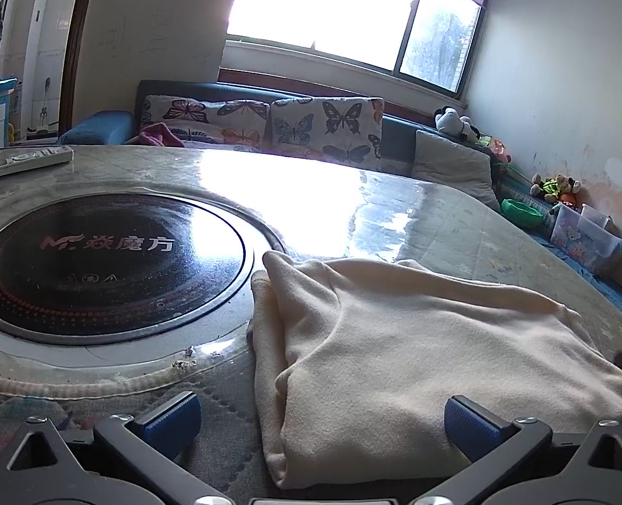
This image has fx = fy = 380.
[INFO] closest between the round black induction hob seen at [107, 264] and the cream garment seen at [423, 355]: cream garment
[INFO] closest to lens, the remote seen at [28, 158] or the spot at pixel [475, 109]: remote seen at [28, 158]
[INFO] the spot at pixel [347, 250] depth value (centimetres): 34.2
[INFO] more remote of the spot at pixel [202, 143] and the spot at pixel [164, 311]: spot at pixel [202, 143]
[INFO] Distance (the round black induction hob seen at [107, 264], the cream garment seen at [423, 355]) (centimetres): 22.0
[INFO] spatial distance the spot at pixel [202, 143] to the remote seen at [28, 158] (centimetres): 125.9
